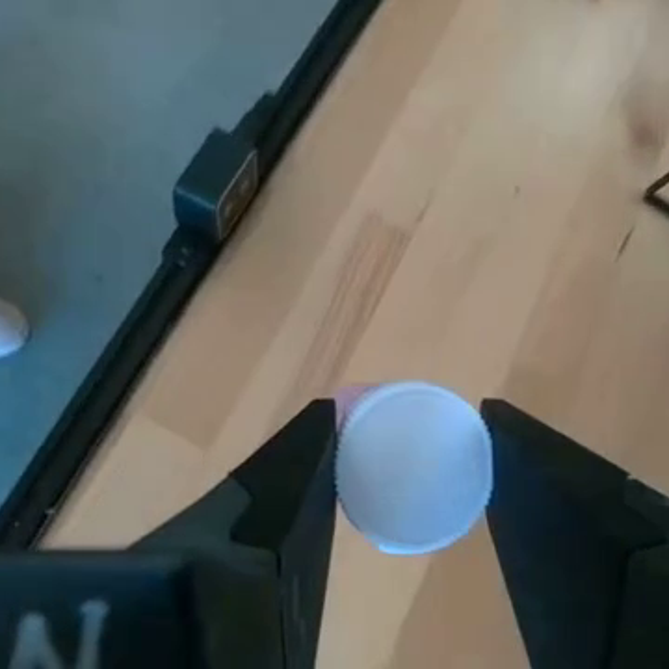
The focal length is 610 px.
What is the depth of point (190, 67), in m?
1.293
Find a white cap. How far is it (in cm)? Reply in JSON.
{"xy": [413, 445], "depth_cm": 9.5}
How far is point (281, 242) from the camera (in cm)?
37.3
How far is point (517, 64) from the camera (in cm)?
44.6
